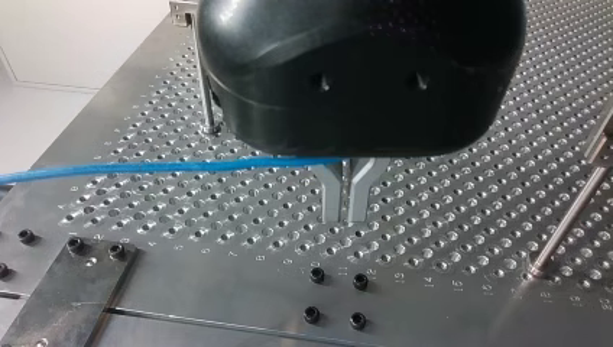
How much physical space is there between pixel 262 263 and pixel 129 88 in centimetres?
27.5

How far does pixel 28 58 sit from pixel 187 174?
5.384 ft

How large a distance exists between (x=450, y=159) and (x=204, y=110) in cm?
23.3

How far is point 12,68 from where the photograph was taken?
1682 mm

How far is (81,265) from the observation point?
0.989 feet

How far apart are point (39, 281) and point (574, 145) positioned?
47.1 centimetres

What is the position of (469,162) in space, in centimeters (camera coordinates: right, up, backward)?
(14.6, 1.9, -40.5)

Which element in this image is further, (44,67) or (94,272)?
(44,67)

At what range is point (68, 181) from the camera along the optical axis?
14.40 inches

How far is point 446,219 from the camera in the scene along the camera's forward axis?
1.157 ft

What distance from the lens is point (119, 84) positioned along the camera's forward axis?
47.7cm

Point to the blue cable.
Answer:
[166,168]

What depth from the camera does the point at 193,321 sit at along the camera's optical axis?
0.279 metres

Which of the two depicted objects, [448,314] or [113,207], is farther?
[113,207]

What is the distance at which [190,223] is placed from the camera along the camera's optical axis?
0.340 m

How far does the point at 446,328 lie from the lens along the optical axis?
0.283 m

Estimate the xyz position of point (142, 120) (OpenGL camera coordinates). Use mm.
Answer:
(-164, 61, -431)

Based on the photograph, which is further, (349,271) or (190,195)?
(190,195)
